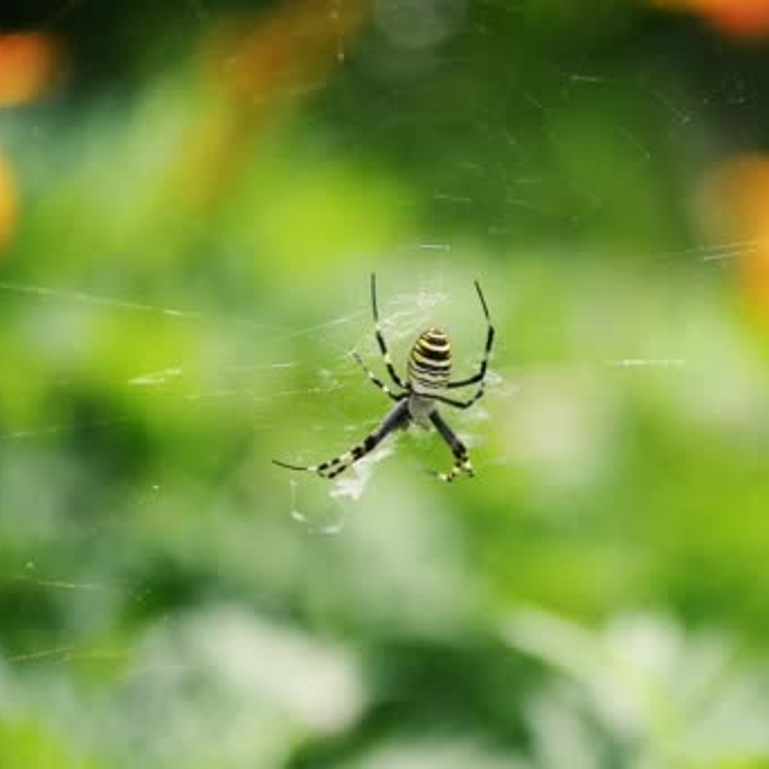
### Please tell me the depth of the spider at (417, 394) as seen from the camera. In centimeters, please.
Its depth is about 41 cm.

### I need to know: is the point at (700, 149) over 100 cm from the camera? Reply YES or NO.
NO

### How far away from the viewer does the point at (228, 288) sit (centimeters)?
It's 45 cm away.

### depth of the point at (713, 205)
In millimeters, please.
It's about 475 mm away.

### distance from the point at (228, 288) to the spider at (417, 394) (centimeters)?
I get 6 cm.

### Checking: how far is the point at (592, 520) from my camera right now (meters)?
Around 0.44 m.

